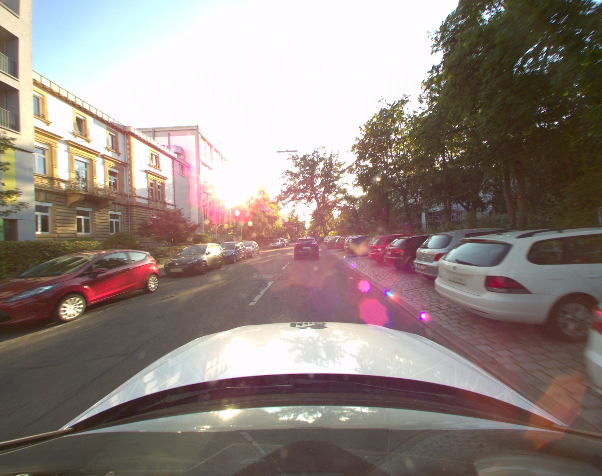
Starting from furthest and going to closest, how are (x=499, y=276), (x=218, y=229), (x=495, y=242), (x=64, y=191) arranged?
(x=218, y=229) → (x=64, y=191) → (x=495, y=242) → (x=499, y=276)

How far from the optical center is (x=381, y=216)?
23.6 meters

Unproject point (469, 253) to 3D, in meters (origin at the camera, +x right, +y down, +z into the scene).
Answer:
(2.70, 0.28, 3.71)

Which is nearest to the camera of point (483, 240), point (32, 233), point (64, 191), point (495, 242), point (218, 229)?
point (495, 242)

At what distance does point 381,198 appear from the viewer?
23.0 meters

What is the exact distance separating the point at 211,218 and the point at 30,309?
3336 cm

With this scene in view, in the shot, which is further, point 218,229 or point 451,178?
point 218,229

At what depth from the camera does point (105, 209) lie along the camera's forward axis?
19025mm

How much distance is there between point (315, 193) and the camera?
46.0 metres

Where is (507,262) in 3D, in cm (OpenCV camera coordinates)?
(288, 36, 321)

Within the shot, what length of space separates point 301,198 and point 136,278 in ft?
125

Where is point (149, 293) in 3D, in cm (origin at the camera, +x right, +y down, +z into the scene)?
(-472, 168, 681)

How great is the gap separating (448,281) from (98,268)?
25.0 feet

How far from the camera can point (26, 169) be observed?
12.4 metres

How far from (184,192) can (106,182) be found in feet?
38.7

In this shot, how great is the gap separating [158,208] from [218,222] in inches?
570

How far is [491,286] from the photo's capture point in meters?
3.23

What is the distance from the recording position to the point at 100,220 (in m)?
18.5

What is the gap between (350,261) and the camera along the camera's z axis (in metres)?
14.0

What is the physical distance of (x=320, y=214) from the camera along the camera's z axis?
4206 centimetres

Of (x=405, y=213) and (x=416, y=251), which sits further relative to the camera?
(x=405, y=213)

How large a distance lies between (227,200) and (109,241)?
26.9 m

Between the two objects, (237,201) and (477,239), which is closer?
(477,239)
